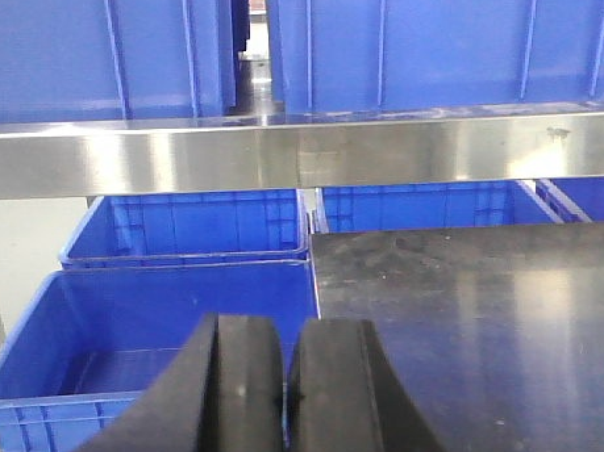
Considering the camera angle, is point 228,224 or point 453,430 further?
point 228,224

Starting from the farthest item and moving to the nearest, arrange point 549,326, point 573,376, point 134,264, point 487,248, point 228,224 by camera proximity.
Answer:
point 228,224 > point 134,264 > point 487,248 > point 549,326 > point 573,376

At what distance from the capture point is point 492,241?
58.3 cm

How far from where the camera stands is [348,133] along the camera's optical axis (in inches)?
22.28

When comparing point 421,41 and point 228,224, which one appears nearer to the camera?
point 421,41

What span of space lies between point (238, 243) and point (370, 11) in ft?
2.886

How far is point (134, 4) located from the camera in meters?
0.559

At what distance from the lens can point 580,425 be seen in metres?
0.379

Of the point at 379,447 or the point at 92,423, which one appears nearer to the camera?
the point at 379,447

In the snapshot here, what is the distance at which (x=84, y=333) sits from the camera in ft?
3.599

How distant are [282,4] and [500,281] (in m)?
0.305

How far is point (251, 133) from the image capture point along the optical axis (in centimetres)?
56.4

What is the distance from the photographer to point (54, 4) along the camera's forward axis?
1.813ft

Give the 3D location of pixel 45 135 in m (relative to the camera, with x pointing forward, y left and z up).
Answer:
(0.552, 0.222, 0.078)

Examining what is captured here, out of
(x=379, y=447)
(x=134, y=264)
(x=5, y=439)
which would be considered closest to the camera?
(x=379, y=447)

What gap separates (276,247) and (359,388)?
133.5 cm

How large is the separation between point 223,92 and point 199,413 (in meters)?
0.547

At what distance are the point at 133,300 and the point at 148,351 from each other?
0.098 metres

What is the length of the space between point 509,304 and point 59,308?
774 mm

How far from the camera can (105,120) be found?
0.602 metres

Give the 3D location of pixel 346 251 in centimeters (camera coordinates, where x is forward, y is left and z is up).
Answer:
(57.3, -3.9, -2.3)

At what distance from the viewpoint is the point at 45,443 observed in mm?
809

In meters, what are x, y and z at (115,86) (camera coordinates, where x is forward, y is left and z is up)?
(0.591, 0.172, 0.129)
